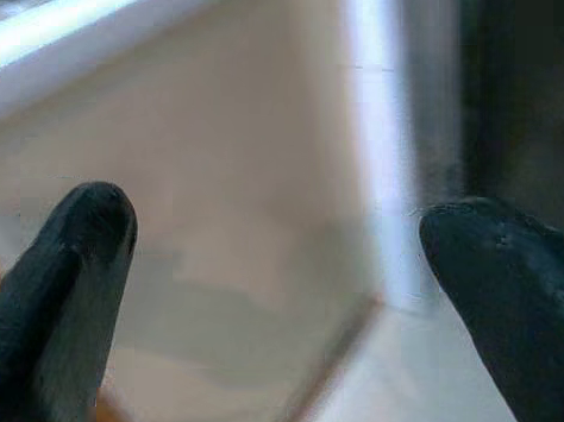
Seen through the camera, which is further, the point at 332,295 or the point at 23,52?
the point at 332,295

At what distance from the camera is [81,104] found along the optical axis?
0.399m

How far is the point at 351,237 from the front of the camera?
0.860 metres

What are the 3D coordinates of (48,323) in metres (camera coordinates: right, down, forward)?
(-0.030, 0.015, 0.061)

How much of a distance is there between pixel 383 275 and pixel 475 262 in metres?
0.916

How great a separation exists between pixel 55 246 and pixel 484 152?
3.024 ft

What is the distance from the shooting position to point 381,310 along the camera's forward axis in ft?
3.369

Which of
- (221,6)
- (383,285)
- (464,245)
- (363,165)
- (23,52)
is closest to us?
(464,245)

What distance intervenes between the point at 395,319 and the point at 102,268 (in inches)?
40.39

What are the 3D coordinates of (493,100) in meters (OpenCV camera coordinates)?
(0.360, -0.190, 0.844)

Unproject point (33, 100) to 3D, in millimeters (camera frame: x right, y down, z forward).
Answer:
(-195, -87, 364)

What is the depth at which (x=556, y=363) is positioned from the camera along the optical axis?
70 millimetres

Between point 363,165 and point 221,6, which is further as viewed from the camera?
point 363,165

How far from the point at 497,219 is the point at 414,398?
3.029ft

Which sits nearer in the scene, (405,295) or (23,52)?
(23,52)

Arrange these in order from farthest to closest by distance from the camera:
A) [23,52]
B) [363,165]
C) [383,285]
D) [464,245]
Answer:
[383,285] → [363,165] → [23,52] → [464,245]

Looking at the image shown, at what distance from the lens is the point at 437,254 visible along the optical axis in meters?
0.102

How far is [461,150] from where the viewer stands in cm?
89.5

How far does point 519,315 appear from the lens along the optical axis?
7.6cm

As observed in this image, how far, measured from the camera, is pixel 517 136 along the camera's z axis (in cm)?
85.8

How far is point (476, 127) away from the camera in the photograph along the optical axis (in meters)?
0.879

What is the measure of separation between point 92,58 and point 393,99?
494mm
